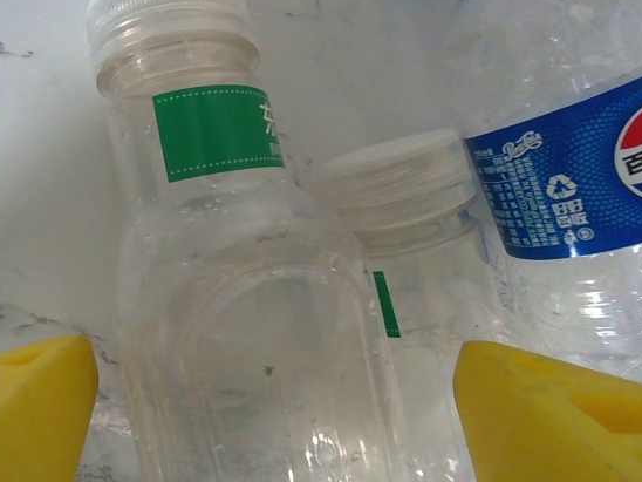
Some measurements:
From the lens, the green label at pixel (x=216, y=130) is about 4 in away.
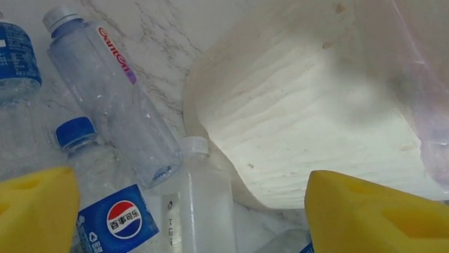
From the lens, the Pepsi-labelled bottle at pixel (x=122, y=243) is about 9 in away.
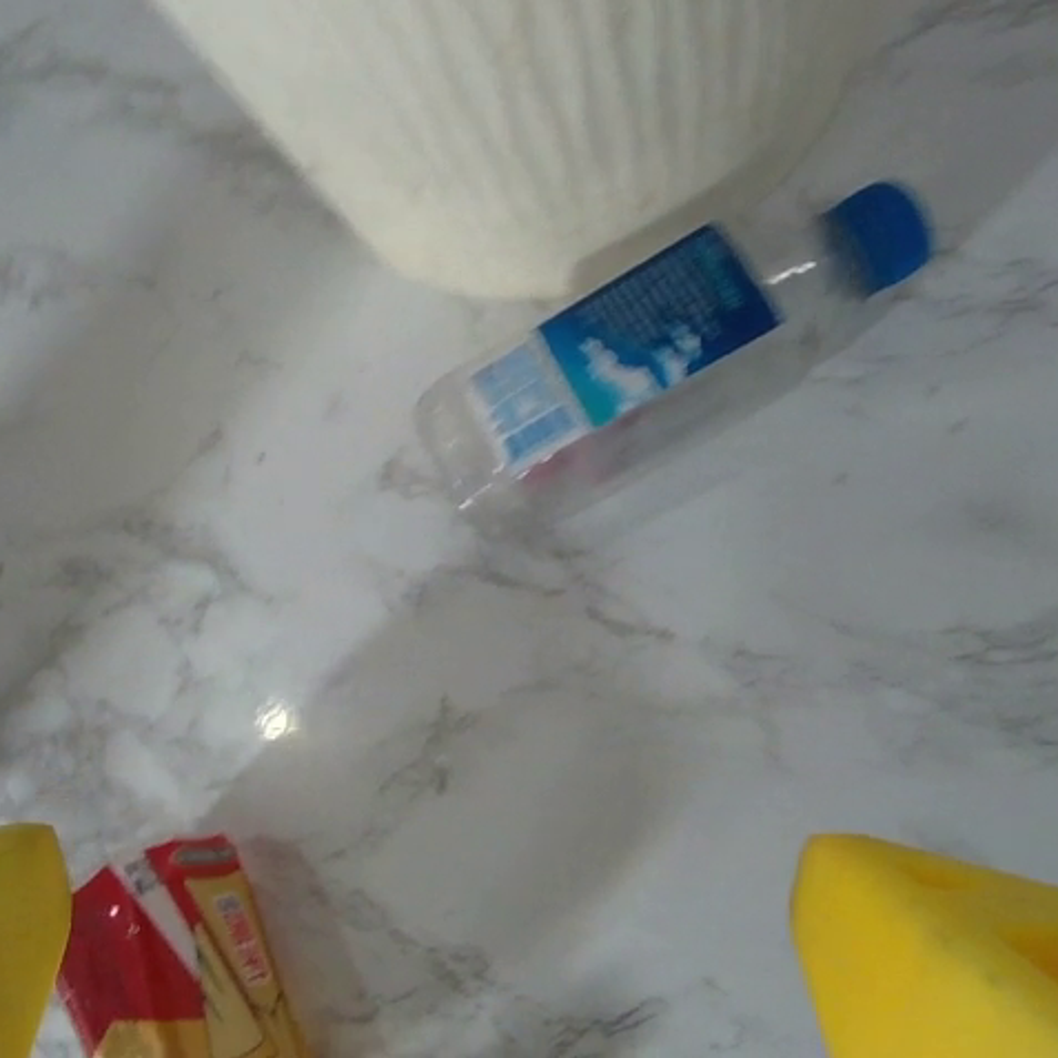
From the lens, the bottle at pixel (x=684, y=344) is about 10 in away.
